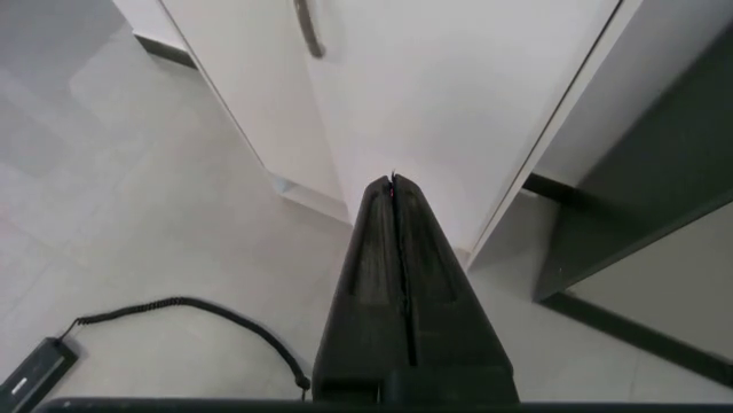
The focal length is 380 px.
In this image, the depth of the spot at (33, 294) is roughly 1.12 metres.
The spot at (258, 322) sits 1.02 metres from the camera.
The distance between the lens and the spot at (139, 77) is 1.52 metres.
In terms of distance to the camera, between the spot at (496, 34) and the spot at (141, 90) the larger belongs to the spot at (141, 90).
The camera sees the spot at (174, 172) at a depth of 1.28 metres.
